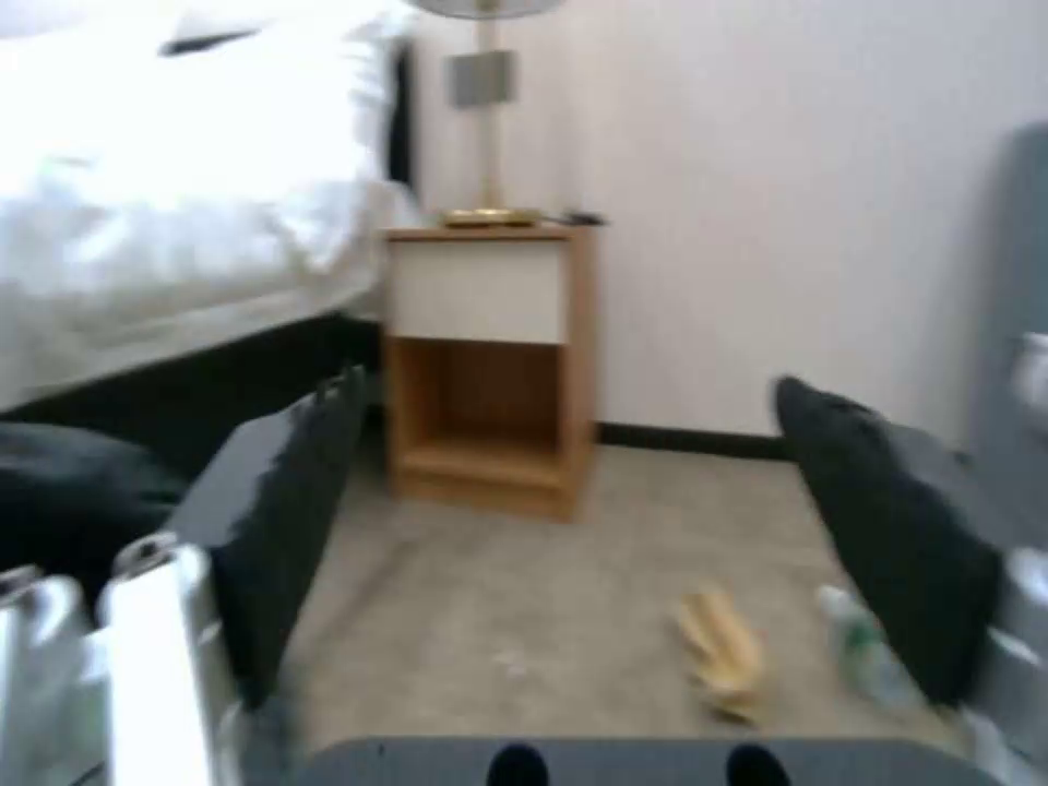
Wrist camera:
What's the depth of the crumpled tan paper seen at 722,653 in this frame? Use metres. 0.676m
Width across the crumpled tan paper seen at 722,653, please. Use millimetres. 105mm
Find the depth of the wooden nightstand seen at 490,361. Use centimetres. 138.2cm
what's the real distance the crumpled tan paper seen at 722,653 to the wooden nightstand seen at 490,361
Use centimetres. 84.5cm
